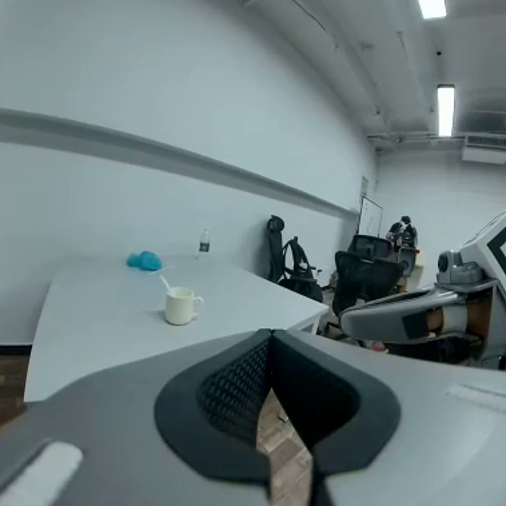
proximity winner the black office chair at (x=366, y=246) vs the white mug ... The white mug.
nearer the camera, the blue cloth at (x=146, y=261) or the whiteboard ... The blue cloth.
